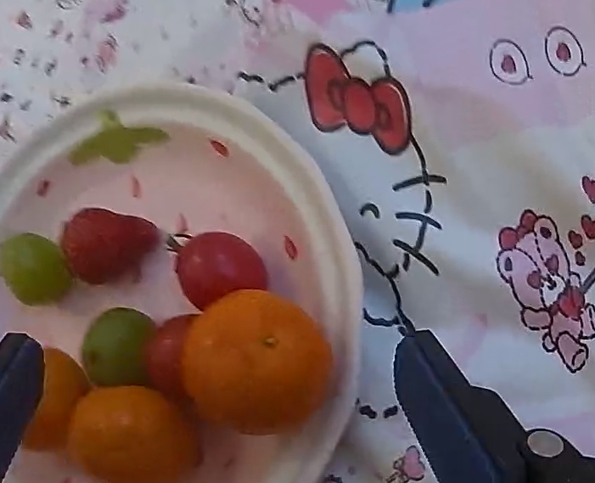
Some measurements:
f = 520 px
Depth reading at the spot at 363,233?
a. 1.9 centimetres b. 4.0 centimetres c. 8.4 centimetres d. 17.3 centimetres
d

From where this photo was taken, how far away is the spot at 569,163?
a. 14.8 centimetres b. 25.1 centimetres
a

Please tell me whether the spot at 249,333 or the spot at 10,163 is farther from the camera.
a. the spot at 10,163 b. the spot at 249,333
a

Could you estimate how far the spot at 149,234 is from the camera?
a. 50.5 centimetres b. 20.8 centimetres c. 32.4 centimetres
b

So how far away from us is the spot at 496,224 in this picture?
a. 15.8 centimetres b. 10.3 centimetres c. 6.7 centimetres
a

How far from the camera would you say the spot at 479,55 is?
a. 11.3 centimetres b. 16.4 centimetres
b

